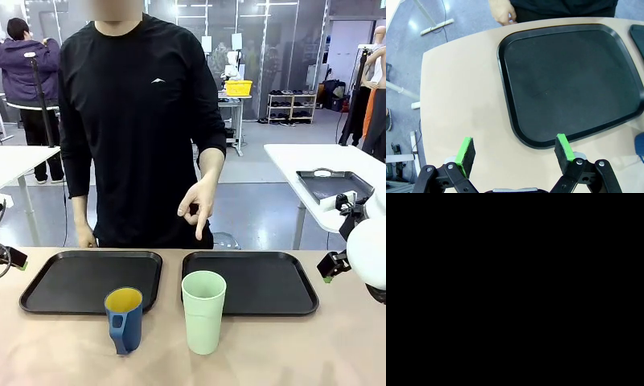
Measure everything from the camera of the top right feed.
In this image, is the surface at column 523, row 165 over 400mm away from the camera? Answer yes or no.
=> no
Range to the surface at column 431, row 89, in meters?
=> 0.32m
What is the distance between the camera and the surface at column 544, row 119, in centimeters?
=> 28cm
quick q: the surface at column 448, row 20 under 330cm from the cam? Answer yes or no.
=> yes
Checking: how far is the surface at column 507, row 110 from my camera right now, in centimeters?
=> 28cm
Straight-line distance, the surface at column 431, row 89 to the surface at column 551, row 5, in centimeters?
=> 39cm
